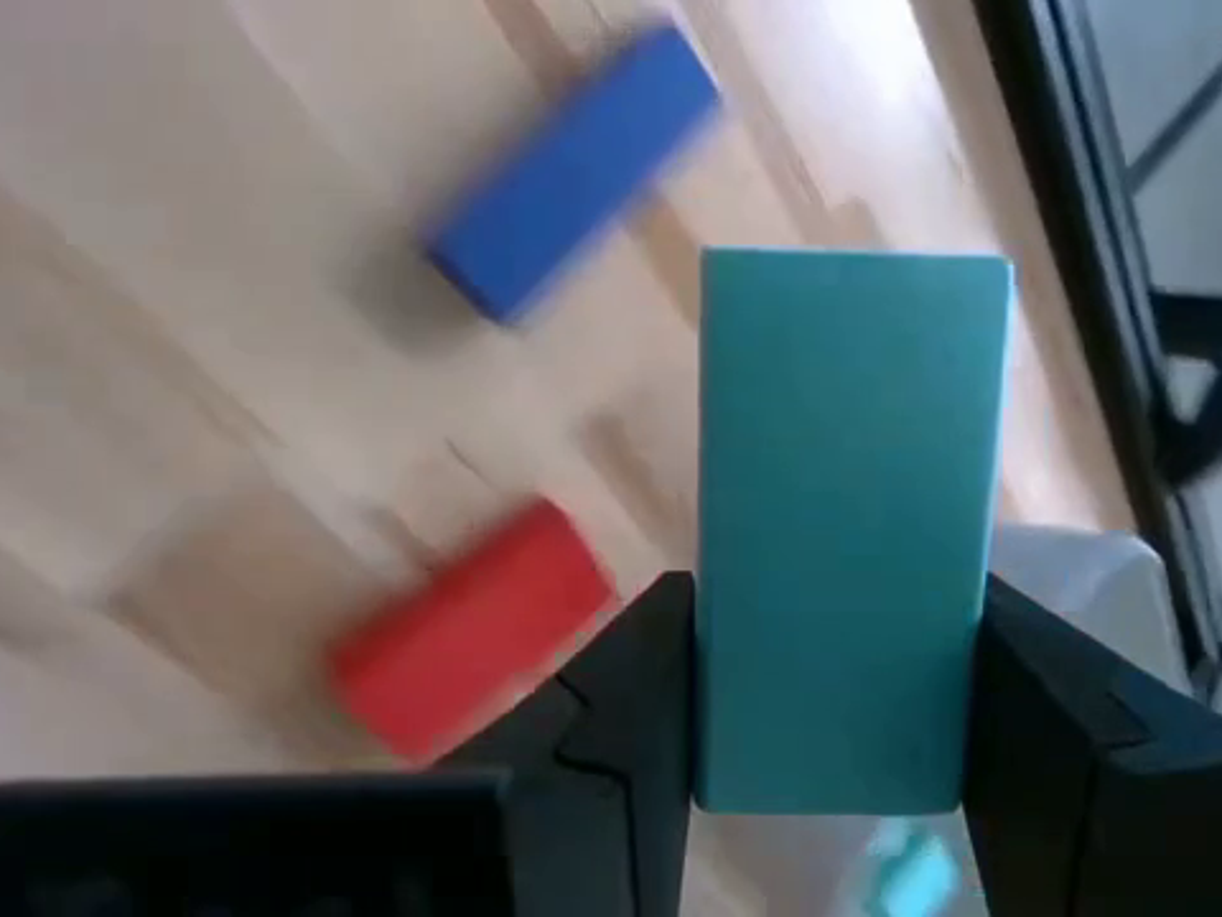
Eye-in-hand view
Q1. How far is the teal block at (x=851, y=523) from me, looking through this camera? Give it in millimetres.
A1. 83 mm

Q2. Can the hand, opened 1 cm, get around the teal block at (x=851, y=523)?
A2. no

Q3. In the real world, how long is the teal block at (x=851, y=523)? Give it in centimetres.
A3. 5.9 cm

